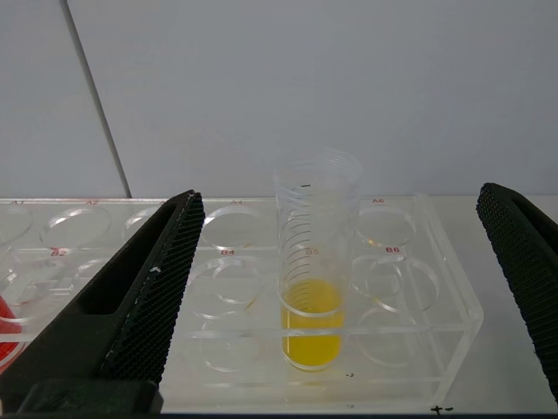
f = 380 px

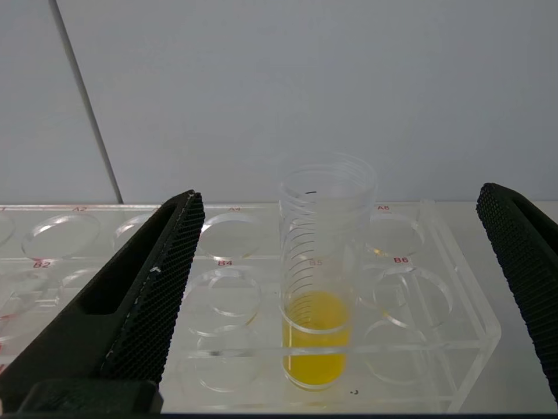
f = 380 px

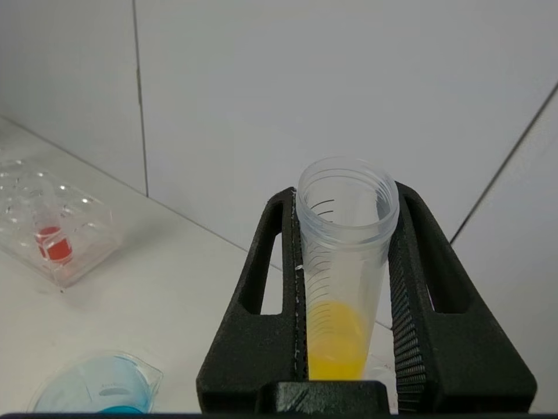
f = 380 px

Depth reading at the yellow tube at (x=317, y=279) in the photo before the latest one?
15.6 cm
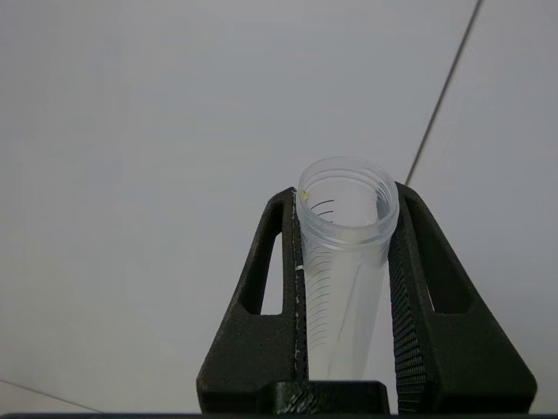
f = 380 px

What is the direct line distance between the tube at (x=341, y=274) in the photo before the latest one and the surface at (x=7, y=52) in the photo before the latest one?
62.1 cm
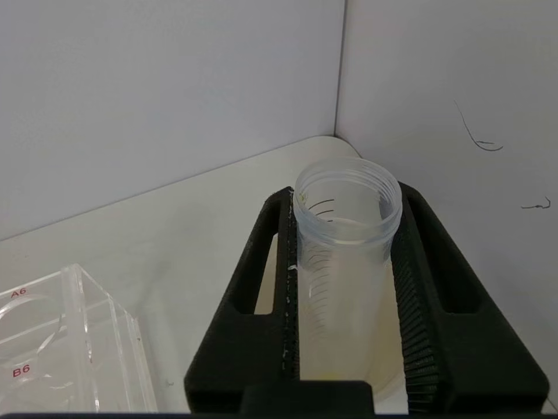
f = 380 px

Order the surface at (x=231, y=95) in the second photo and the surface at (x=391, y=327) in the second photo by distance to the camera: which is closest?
the surface at (x=391, y=327) in the second photo
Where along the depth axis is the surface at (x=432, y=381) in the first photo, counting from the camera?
18.3 cm
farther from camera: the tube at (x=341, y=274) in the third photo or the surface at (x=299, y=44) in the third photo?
the surface at (x=299, y=44) in the third photo
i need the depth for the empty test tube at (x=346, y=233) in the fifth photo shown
10.4 cm
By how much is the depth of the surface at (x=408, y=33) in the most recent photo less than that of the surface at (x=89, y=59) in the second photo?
4.2 cm
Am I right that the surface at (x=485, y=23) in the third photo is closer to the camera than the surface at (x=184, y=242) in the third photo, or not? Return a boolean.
true
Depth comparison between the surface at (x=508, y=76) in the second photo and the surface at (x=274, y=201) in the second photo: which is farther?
the surface at (x=274, y=201) in the second photo
